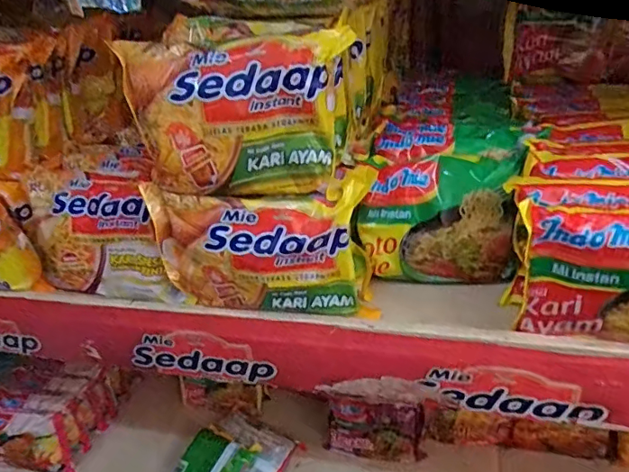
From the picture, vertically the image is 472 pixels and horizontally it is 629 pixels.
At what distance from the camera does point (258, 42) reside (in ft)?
0.980

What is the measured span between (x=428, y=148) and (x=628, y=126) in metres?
0.152

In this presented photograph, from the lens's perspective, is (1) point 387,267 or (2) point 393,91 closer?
(1) point 387,267

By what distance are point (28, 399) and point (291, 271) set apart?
66.4 centimetres

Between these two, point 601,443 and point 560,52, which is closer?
point 560,52

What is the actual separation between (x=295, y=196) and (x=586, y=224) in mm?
168

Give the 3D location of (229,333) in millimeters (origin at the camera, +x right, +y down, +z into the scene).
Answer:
(-65, 75, 387)

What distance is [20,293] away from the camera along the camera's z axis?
42.7 centimetres

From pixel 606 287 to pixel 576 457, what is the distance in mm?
540

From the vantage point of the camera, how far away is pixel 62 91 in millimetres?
458

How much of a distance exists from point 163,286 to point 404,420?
0.431 meters

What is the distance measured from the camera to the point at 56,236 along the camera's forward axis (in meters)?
0.412

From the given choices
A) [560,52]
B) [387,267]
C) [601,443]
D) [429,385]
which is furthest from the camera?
[601,443]

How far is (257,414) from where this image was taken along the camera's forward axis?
79.4cm

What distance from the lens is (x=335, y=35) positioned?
0.293m

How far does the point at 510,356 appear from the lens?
1.042ft

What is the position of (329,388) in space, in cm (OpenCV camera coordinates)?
(1.1, 11.2, 36.9)

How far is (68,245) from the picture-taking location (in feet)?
1.329

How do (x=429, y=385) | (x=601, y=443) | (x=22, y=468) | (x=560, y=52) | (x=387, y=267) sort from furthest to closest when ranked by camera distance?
(x=22, y=468) > (x=601, y=443) > (x=560, y=52) > (x=387, y=267) > (x=429, y=385)

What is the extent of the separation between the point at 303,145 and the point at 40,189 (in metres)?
0.239

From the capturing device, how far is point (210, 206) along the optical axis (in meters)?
0.335

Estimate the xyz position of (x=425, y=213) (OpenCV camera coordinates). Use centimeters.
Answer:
(8.1, -1.7, 36.6)

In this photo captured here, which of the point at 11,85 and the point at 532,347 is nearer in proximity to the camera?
the point at 532,347
